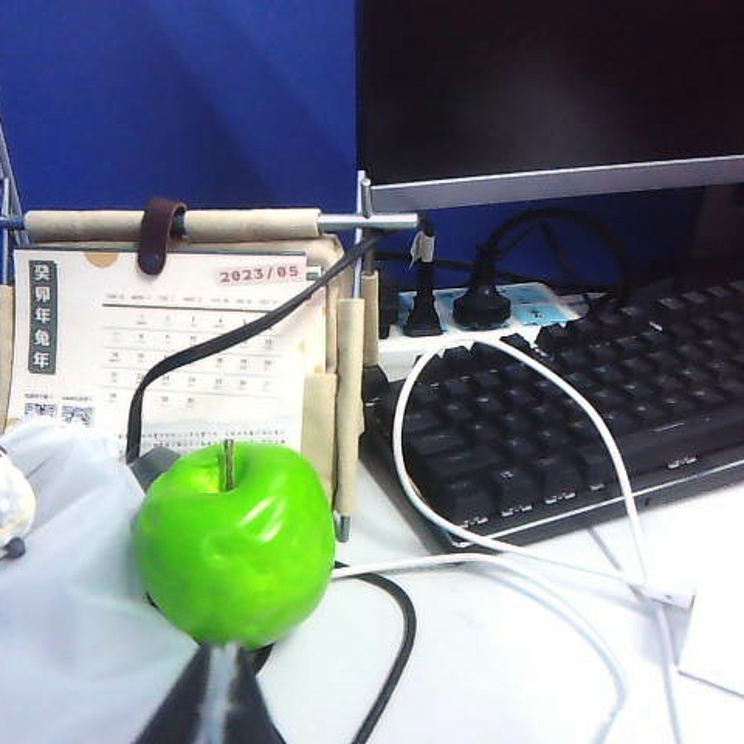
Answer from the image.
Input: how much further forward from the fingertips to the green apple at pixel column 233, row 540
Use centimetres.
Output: 12.9 cm.
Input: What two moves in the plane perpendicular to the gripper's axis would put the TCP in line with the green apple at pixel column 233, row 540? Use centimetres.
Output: 1.3 cm to the left / 9.7 cm down.
